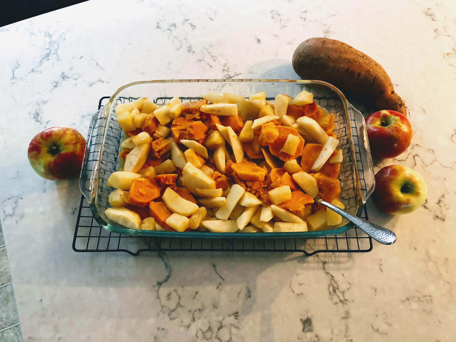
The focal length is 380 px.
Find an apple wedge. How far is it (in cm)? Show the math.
Pixel: (124, 217)
Opposite edges: (105, 210), (141, 223)
Size in the image = √((141 - 105)² + (223 - 210)²) = 38 px
True size ≈ 4.6 cm
Distance from the camera = focal length × true size / size in the image = 380 × 4.6 / 38 = 46.0 cm
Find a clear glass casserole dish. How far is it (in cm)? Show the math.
Pixel: (195, 88)
Opposite edges: (86, 147), (366, 143)
Size in the image = √((366 - 86)² + (147 - 143)²) = 280 px
True size ≈ 38.8 cm
Distance from the camera = focal length × true size / size in the image = 380 × 38.8 / 280 = 52.7 cm
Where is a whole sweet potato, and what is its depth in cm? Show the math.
Pixel: (346, 72)
Opposite edges: (298, 47), (405, 104)
Size in the image = √((405 - 298)² + (104 - 47)²) = 121 px
True size ≈ 18.5 cm
Distance from the camera = focal length × true size / size in the image = 380 × 18.5 / 121 = 58.1 cm
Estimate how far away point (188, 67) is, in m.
0.660
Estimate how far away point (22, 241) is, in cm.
53.0
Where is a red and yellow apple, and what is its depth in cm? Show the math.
Pixel: (57, 152)
Opposite edges: (30, 163), (85, 141)
Size in the image = √((85 - 30)² + (163 - 141)²) = 59 px
True size ≈ 8.3 cm
Distance from the camera = focal length × true size / size in the image = 380 × 8.3 / 59 = 53.5 cm
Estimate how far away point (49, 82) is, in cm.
65.0
